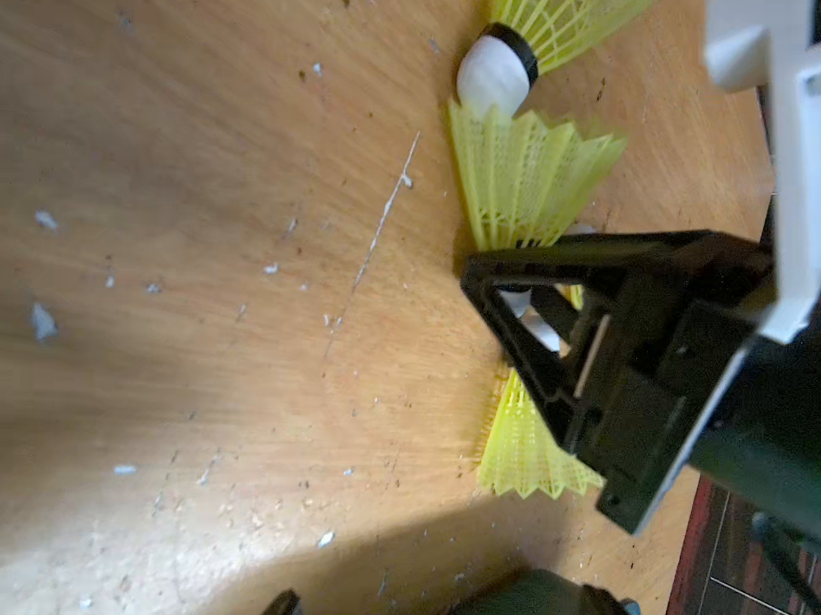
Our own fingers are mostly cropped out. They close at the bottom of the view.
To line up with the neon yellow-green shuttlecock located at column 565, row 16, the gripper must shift right.
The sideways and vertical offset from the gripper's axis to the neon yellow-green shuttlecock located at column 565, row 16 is 5.1 centimetres right and 12.6 centimetres up.
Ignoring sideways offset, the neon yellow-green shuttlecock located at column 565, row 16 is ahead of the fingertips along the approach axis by 13.8 centimetres.
